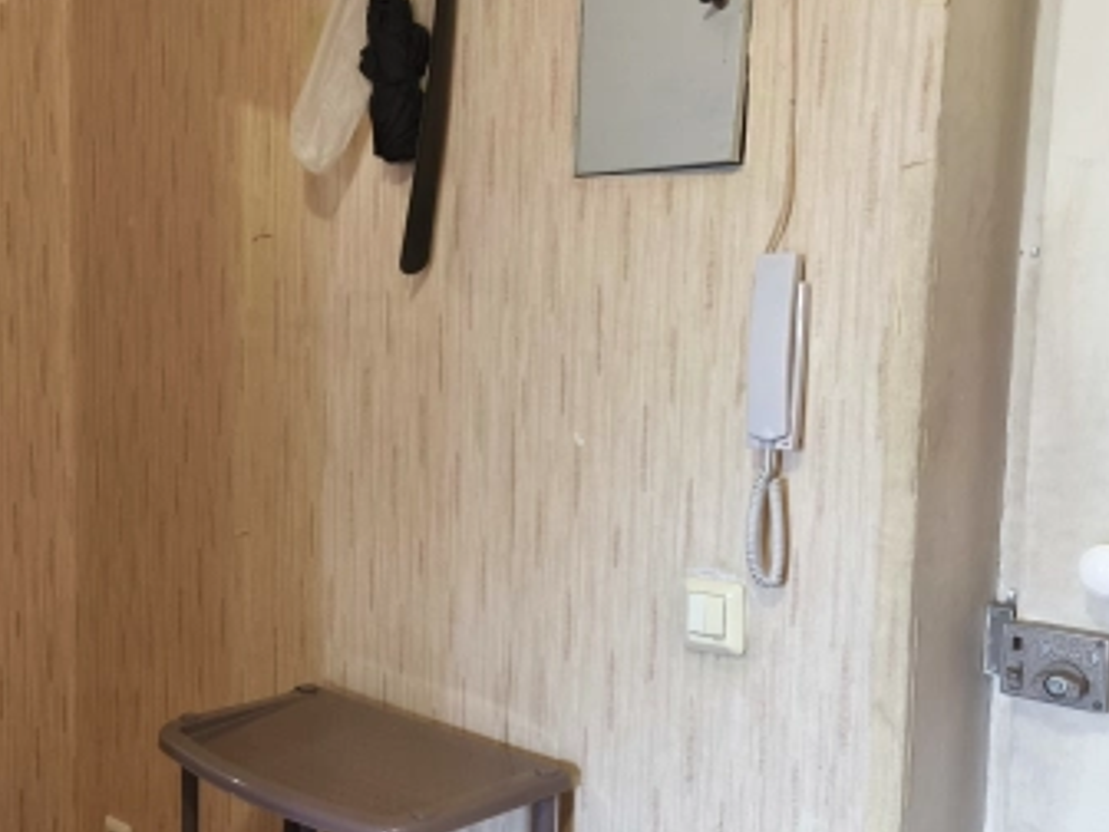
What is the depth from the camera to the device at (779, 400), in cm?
138.1
